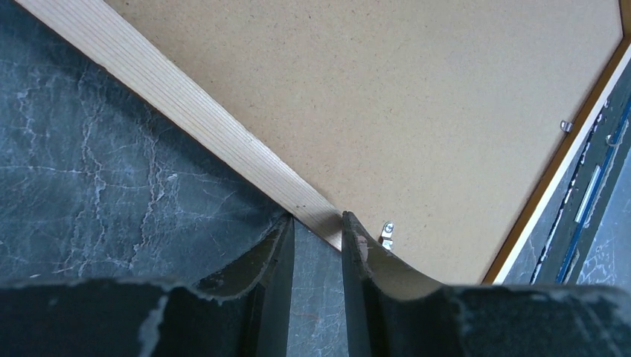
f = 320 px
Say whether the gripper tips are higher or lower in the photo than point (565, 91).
Lower.
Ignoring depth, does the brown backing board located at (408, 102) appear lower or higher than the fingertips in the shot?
Higher.
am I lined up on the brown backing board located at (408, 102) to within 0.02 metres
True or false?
False.
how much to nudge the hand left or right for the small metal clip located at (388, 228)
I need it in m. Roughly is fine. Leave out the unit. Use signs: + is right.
+0.04
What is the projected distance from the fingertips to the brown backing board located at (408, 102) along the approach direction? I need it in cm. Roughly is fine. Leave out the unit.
6
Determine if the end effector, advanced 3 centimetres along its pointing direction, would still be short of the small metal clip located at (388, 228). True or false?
False.
